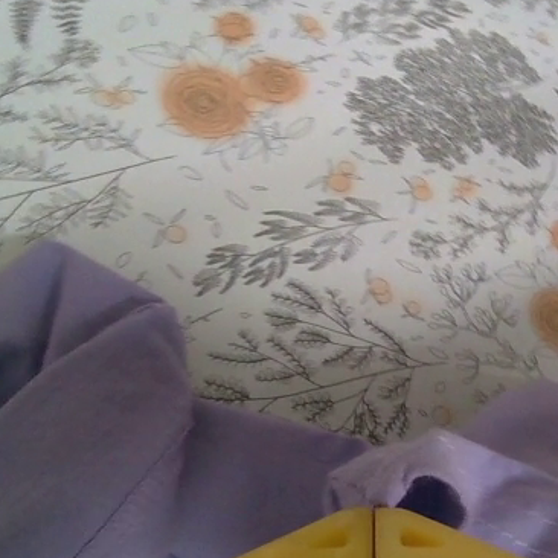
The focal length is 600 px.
In the camera view, which way is the purple cloth at pixel [101, 477] from the flowered table cover at pixel [415, 185]: left or right?
left
From where the camera sits, is the purple cloth at pixel [101, 477] farther or closer than the flowered table cover at pixel [415, 185]?
closer
For reaching the purple cloth at pixel [101, 477], does the flowered table cover at pixel [415, 185] go up or down in the picture?
down
